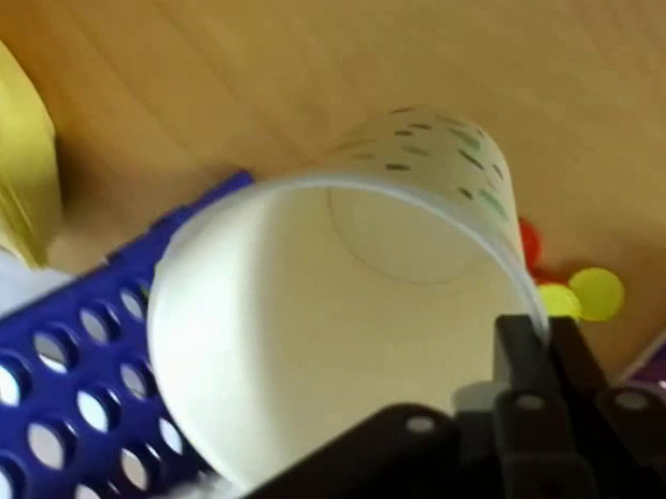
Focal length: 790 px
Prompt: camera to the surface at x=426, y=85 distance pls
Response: 0.440 m

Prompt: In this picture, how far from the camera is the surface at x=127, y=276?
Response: 0.440 m

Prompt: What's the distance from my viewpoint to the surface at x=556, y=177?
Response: 0.429 m

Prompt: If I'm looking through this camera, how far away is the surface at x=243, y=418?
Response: 0.197 m

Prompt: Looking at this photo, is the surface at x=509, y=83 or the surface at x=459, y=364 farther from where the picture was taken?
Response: The surface at x=509, y=83

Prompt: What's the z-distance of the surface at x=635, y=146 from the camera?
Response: 0.408 m

